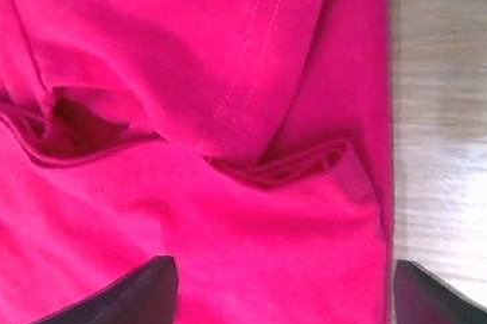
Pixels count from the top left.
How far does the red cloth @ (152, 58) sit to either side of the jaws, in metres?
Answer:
0.047 m to the left to line up with the red cloth @ (152, 58).
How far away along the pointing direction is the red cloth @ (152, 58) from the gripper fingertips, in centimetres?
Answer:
7.8 cm in the pointing direction.
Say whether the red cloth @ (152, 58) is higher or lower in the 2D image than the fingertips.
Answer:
In the 2D image, the red cloth @ (152, 58) appears higher than the fingertips.
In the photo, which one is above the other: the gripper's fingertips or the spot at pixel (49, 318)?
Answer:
In the photo, the gripper's fingertips are above the spot at pixel (49, 318).
